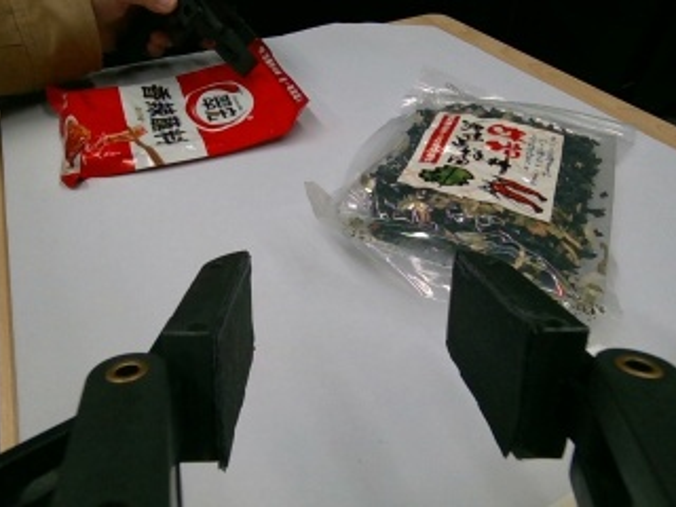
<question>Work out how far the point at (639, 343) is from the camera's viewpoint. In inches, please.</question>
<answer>10.3 in</answer>
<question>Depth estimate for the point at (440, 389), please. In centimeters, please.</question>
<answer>23.8 cm</answer>
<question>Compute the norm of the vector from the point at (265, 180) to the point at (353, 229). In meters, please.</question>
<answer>0.101 m</answer>
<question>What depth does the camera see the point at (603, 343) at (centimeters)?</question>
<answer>26.2 cm</answer>
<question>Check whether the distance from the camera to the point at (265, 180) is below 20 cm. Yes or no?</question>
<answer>No</answer>
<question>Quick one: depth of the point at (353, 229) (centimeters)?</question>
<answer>29.4 cm</answer>
